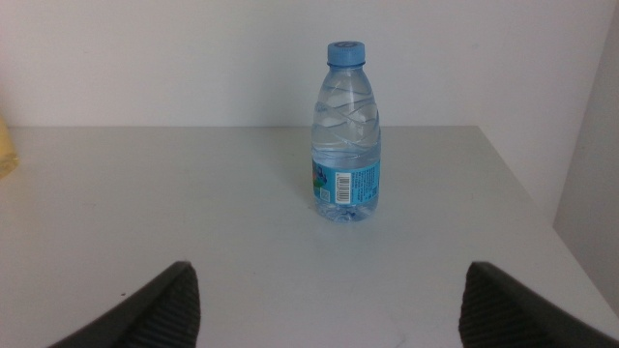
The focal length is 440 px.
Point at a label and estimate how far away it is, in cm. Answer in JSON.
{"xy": [344, 187], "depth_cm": 38.5}
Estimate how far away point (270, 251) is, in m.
0.385
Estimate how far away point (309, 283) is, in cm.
34.7
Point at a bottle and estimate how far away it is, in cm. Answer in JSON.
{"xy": [344, 129], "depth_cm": 36.5}
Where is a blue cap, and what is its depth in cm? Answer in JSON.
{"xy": [346, 51], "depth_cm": 34.6}
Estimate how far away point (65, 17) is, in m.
0.575
